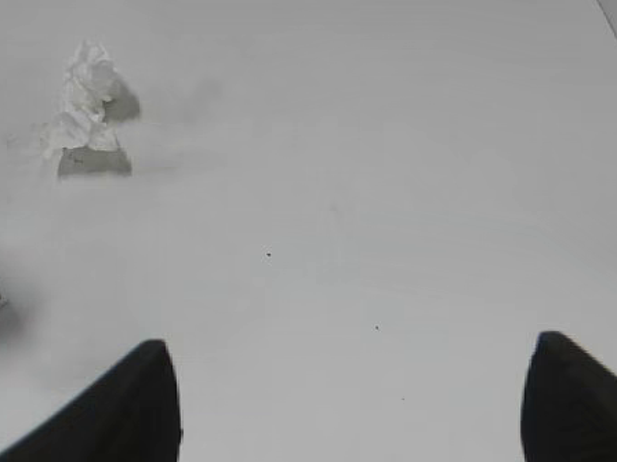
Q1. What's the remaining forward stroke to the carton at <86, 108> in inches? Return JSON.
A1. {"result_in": 14.5}

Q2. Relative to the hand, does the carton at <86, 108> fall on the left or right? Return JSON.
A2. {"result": "left"}

